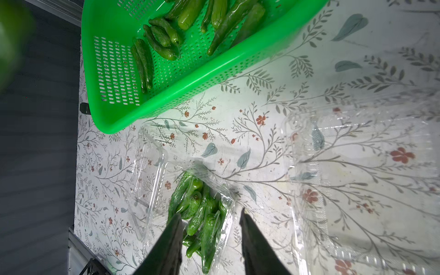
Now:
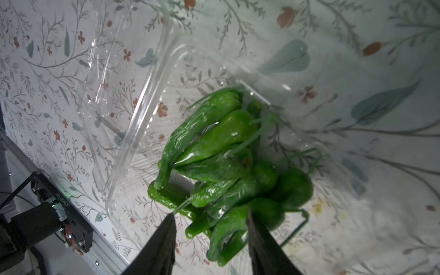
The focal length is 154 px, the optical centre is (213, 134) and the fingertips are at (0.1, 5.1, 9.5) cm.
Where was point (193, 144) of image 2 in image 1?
[183, 198]
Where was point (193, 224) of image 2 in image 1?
[190, 247]
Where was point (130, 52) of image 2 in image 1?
[151, 160]
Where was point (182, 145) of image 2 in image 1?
[177, 200]
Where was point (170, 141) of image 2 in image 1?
[171, 199]
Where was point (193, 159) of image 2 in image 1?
[184, 207]
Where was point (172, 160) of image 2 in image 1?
[173, 209]
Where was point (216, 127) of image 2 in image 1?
[187, 186]
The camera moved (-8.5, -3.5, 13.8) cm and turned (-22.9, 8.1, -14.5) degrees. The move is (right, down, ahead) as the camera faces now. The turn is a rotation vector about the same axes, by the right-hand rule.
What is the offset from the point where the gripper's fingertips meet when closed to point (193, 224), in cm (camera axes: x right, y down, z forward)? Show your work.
Match in image 1: (190, 247)
Lens distortion: small
With the camera's turn undone = (190, 247) rotated by (22.9, -8.1, 14.5) degrees = (156, 163)
Shift in y = 163 − 224 = -61 px
Pixels from centre = 163 − 134 = 29 px
Depth = (focal length × move down − pixels from centre × move ahead) / shift = (154 × (-3.5) − 29 × 13.8) / (-61) = (-539 − 400.2) / (-61) = -939.2 / (-61) = 15.4 cm
Right of the camera ≈ -1.9 cm
Down from the camera ≈ 8.3 cm
Offset = (right, down, depth) − fingertips = (-1.9, 8.3, 15.4) − (0.1, 5.1, 9.5) = (-2.0, 3.2, 5.9) cm
Between the fingers? no
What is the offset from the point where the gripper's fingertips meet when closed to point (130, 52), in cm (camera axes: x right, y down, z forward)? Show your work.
Match in image 1: (151, 160)
Lens distortion: small, but non-square pixels can throw off triangulation
Estimated depth ≈ 16.5 cm
Right of the camera ≈ -8.8 cm
Down from the camera ≈ -8.2 cm
Offset = (right, down, depth) − fingertips = (-8.8, -8.2, 16.5) − (0.1, 5.1, 9.5) = (-8.9, -13.3, 7.0) cm
Between the fingers? no
